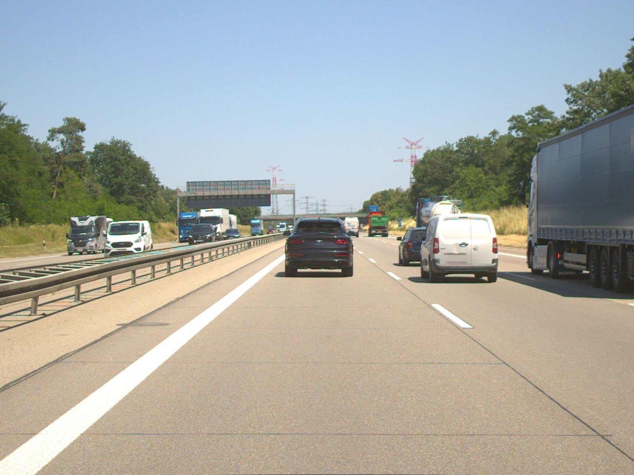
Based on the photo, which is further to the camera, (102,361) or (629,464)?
(102,361)

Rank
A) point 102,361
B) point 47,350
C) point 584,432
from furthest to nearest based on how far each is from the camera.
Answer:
point 47,350, point 102,361, point 584,432

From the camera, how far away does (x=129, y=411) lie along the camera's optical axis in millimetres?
11074

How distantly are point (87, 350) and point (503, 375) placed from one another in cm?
529

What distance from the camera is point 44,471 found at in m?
8.46

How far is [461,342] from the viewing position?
17820 millimetres

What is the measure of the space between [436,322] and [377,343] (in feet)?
13.5

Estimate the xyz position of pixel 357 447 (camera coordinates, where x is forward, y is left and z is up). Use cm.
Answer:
(941, -28, -144)

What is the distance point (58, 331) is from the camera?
1929 cm

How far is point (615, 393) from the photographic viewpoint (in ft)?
41.0

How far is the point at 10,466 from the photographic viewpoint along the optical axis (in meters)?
8.54

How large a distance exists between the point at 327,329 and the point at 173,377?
6.53m

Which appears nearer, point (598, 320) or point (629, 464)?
point (629, 464)

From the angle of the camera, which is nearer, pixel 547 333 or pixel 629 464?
pixel 629 464

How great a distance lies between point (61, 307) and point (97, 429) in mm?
15142

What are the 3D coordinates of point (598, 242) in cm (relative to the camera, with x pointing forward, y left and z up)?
(3402, -707, -12)

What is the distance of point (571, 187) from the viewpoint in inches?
1444

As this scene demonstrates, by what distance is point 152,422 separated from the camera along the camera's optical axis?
10.4 metres

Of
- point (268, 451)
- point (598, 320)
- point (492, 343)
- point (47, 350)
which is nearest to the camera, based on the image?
point (268, 451)

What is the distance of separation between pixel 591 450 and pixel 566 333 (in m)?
9.91

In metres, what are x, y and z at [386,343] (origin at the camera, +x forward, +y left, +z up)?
(17.50, -0.90, -1.36)

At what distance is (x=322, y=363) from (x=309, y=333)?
160 inches

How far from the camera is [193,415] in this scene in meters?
10.8
